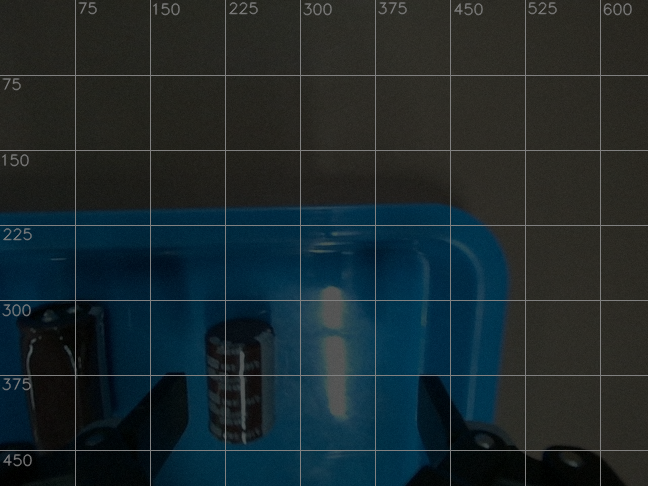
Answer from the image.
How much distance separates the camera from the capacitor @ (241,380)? 16.2 centimeters
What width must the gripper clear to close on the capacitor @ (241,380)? 2.8 centimeters
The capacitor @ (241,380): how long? 5.4 centimeters
